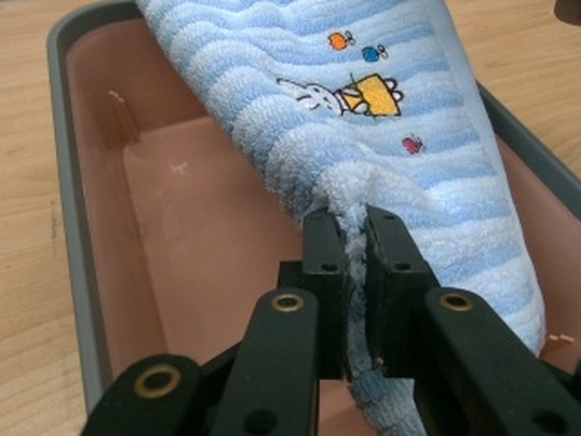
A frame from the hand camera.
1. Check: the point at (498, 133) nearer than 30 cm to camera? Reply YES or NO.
YES
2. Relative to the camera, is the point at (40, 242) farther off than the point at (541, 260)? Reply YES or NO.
YES
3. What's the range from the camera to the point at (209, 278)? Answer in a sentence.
The camera sees the point at (209, 278) at a depth of 22.3 cm.
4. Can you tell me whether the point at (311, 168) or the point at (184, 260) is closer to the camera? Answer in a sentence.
Of the point at (184, 260) and the point at (311, 168), the one nearer the lens is the point at (311, 168).
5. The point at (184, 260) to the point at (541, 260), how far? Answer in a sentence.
From the point at (184, 260) to the point at (541, 260) it is 18.5 cm.
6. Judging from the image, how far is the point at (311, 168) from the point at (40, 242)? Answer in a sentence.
From the point at (311, 168) to the point at (40, 242) it is 19.6 cm.
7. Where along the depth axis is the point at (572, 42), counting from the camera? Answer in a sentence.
From the look of it, the point at (572, 42) is 39.0 cm from the camera.
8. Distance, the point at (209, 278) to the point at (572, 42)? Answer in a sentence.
The point at (209, 278) and the point at (572, 42) sit about 43.3 cm from each other.
